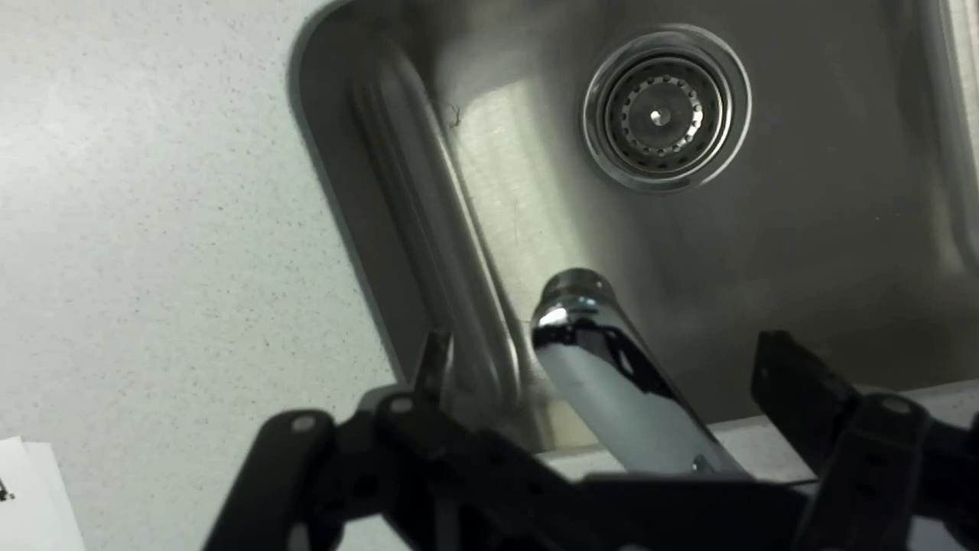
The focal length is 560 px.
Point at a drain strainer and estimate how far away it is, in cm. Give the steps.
Location: (668, 100)
Edge pixels: (585, 131), (749, 88)
Size in the image = √((749 - 585)² + (131 - 88)²) = 170 px
Actual size ≈ 11.7 cm
Distance from the camera = focal length × actual size / size in the image = 560 × 11.7 / 170 = 38.5 cm
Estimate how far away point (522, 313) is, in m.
0.46
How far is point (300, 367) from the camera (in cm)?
33.9
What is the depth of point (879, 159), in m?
0.38
